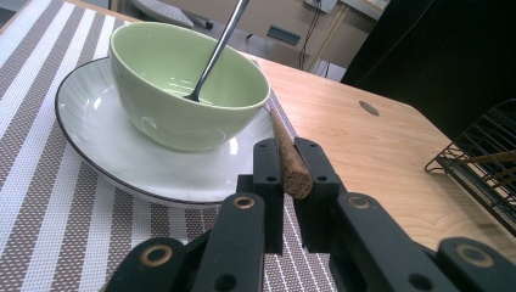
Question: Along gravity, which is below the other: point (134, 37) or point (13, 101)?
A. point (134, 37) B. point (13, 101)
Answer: B

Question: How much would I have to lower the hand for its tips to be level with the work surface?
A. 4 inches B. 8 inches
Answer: A

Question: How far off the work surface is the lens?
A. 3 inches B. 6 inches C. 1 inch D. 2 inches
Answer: B

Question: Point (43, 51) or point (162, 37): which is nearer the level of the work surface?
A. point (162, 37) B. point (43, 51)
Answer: B

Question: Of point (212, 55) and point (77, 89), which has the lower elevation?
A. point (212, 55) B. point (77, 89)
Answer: B

